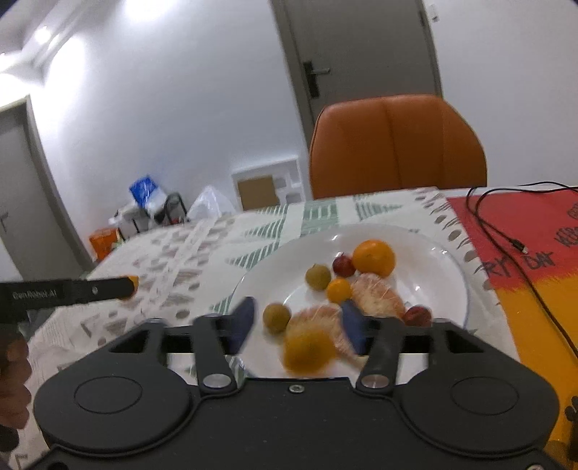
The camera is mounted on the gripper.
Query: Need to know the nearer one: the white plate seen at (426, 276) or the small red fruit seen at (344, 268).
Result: the white plate
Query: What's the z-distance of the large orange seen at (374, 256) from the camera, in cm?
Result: 25.1 cm
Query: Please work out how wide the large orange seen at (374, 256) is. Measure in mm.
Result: 43 mm
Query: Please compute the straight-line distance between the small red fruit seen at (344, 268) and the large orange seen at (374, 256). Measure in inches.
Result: 1.5 in
